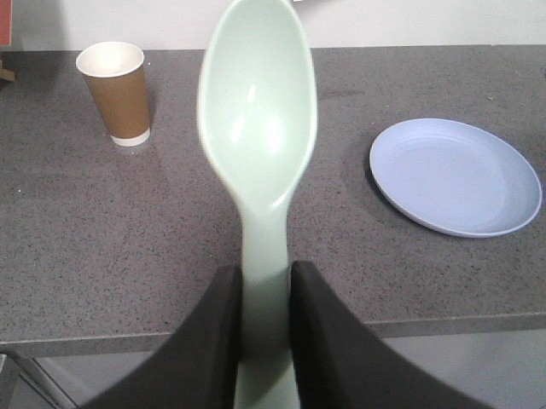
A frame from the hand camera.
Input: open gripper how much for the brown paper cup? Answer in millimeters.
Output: 77 mm wide.
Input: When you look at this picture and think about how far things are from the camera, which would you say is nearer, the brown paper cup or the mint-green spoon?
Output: That would be the mint-green spoon.
